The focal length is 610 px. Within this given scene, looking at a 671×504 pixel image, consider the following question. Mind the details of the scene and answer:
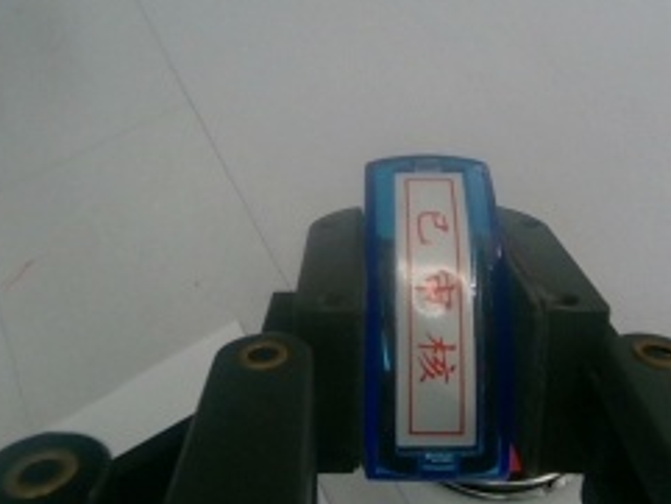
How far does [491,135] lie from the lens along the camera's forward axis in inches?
8.87

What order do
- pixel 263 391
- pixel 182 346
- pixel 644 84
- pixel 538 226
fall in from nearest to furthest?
pixel 263 391
pixel 538 226
pixel 182 346
pixel 644 84

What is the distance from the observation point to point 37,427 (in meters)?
0.196

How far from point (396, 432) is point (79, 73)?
0.233m

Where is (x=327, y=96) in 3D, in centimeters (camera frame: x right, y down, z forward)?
(-0.3, -6.3, 24.1)

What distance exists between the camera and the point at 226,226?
220mm

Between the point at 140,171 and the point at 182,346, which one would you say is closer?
the point at 182,346

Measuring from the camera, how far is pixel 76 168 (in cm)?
23.8

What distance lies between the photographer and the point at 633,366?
2.69 inches

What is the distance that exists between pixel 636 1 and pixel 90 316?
250 millimetres

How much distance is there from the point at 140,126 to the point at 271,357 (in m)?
0.194

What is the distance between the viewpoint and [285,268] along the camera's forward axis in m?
0.210

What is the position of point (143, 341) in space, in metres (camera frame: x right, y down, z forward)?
(-0.063, 0.029, 0.204)

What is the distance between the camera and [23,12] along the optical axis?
0.917 feet

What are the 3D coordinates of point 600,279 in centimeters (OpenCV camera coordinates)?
(8.7, 0.9, 19.5)

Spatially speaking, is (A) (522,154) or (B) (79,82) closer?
(A) (522,154)

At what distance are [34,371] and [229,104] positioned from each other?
120 millimetres

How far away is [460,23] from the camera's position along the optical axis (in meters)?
0.251

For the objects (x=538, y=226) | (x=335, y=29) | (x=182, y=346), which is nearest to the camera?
(x=538, y=226)

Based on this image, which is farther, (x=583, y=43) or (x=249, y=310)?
(x=583, y=43)

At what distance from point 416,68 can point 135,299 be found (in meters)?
0.140

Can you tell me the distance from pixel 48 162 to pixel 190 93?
0.061m

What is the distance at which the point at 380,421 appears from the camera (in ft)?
0.285
